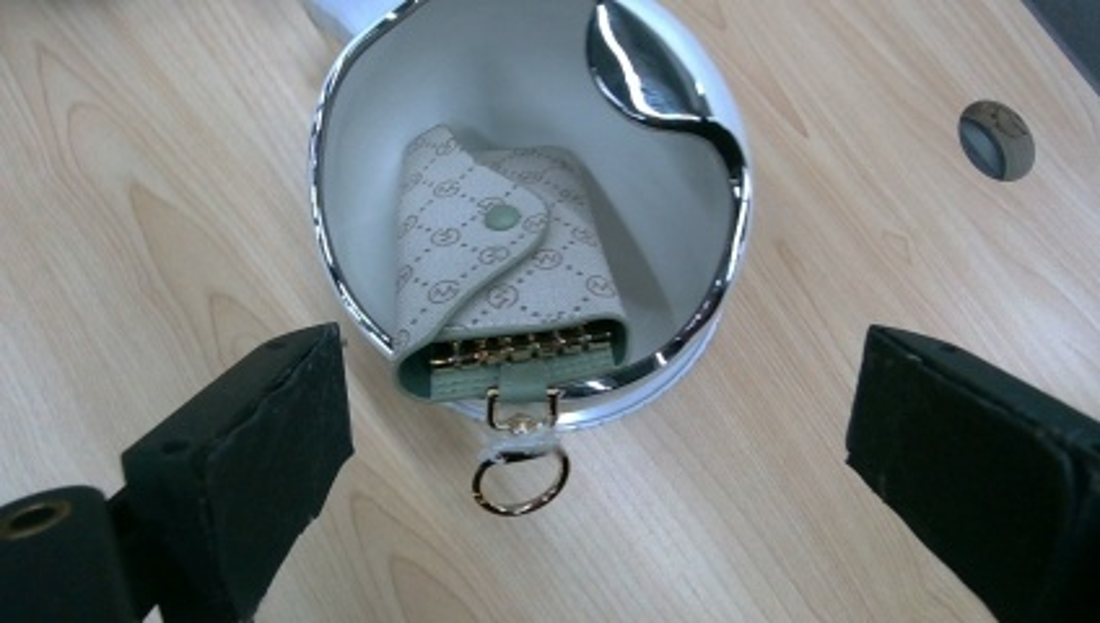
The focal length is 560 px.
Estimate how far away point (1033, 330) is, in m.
0.291
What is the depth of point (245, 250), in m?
0.229
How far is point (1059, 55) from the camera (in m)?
0.338
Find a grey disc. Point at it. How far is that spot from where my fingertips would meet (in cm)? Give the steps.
Where the fingertips would meet: at (593, 354), depth ≈ 11.2 cm
Grey disc: at (1000, 136), depth ≈ 31.6 cm
Forward = object depth − fingertip depth = 31.6 − 11.2 = 20.4 cm
Right of the fingertips ≈ 24.7 cm
Down from the fingertips ≈ -10.8 cm
Distance = √(forward² + right² + down²) = √(20.4² + 24.7² + (-10.8)²) = 33.8 cm
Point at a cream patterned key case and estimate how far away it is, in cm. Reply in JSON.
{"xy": [502, 268], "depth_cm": 15.2}
